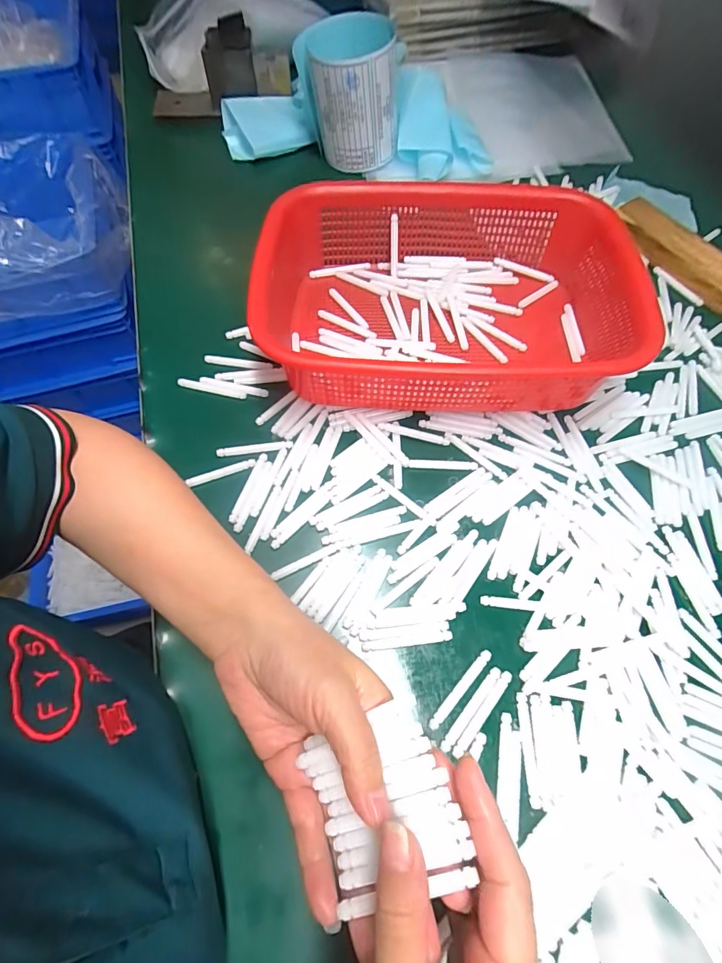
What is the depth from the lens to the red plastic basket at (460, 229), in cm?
36.5
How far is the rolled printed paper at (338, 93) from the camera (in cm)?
47.7
